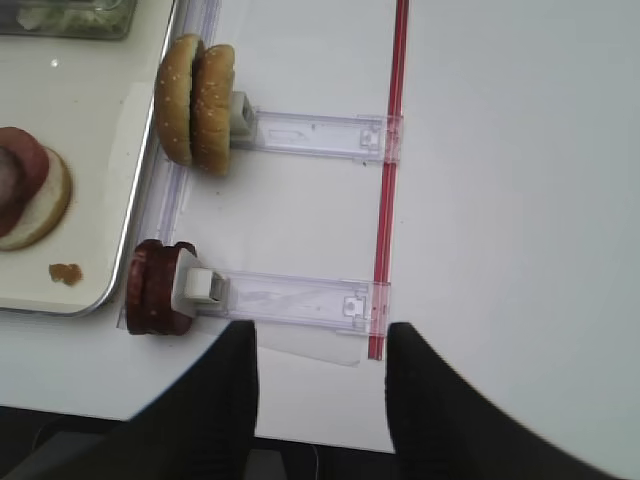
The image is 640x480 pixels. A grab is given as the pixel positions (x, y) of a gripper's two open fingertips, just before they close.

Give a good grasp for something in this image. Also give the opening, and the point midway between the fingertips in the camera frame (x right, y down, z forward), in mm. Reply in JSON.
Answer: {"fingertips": [[151, 97], [251, 107]], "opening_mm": 68, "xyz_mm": [-81, -82, 328]}

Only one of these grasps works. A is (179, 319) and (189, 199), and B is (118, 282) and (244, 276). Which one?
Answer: B

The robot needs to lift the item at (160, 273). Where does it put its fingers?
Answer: [[112, 289], [246, 301]]

